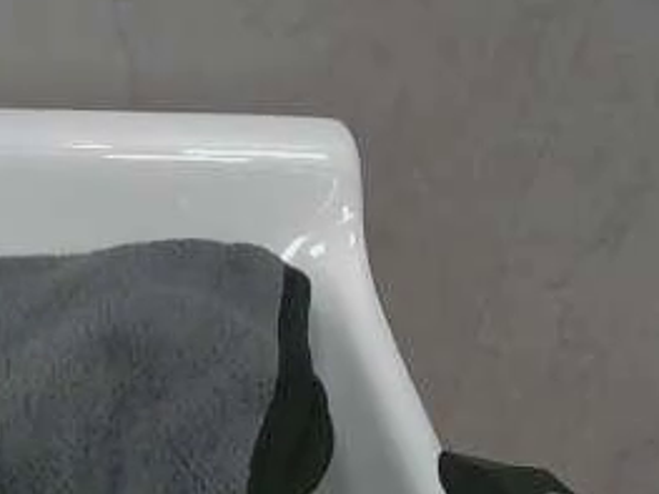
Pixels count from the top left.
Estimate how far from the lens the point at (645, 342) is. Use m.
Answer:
0.45
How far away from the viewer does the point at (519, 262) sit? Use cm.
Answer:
40
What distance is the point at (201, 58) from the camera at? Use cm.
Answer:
31
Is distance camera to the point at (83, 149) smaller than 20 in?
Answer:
yes
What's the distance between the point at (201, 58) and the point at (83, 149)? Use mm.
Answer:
50
